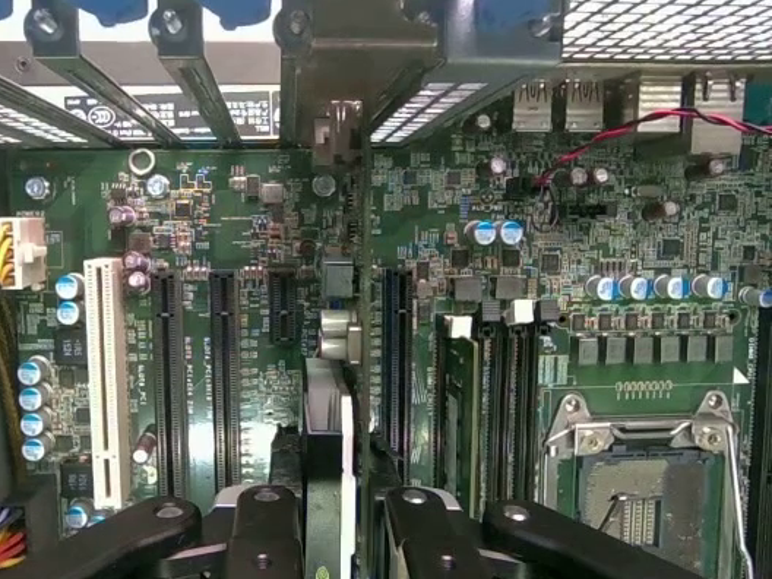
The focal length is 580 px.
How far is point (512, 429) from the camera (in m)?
0.214
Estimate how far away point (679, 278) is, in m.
0.207
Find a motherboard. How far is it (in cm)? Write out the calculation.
Pixel: (562, 328)
Edges: (20, 335), (756, 362)
Span in the image = √((756 - 20)² + (362 - 335)²) = 736 px
Real span ≈ 27.5 cm
Depth = focal length · real span / span in the image = 580 · 27.5 / 736 = 21.7 cm
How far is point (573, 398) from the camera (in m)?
0.215
